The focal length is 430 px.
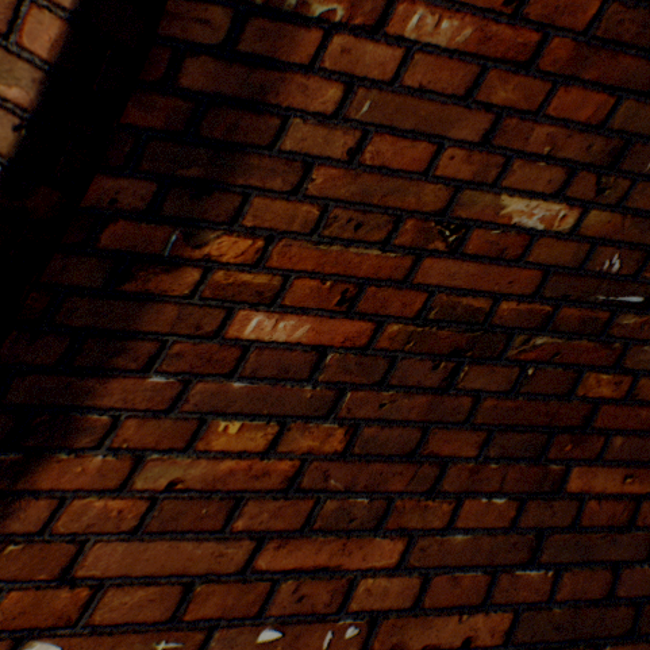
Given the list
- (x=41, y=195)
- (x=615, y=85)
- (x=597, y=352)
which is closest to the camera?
(x=41, y=195)

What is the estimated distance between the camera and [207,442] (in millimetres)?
1014

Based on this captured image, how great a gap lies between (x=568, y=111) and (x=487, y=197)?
271 millimetres

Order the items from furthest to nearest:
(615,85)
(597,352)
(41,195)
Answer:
(597,352) > (615,85) > (41,195)

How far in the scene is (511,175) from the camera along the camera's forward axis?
986 millimetres

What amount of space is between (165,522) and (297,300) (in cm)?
55

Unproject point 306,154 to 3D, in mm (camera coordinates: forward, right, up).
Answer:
(941, -39, 377)

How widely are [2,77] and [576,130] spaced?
1.14 meters

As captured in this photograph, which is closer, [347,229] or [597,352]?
[347,229]

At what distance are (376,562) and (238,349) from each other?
1.93ft

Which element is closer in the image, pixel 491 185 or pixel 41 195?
pixel 41 195

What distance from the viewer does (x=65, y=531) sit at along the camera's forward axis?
0.96 m

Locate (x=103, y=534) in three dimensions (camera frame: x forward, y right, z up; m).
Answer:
(0.97, -0.45, -0.43)

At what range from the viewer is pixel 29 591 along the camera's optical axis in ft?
3.09

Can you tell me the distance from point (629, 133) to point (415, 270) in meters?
0.63

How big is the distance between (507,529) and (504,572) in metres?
0.10

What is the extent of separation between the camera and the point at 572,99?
36.7 inches

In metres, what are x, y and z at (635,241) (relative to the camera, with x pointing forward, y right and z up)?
(1.06, 0.83, 0.22)

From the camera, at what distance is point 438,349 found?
3.49ft

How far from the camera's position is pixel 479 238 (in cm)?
102

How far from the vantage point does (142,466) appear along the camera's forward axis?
99cm

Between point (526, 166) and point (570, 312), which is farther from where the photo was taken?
point (570, 312)

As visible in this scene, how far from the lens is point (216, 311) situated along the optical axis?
3.28 ft
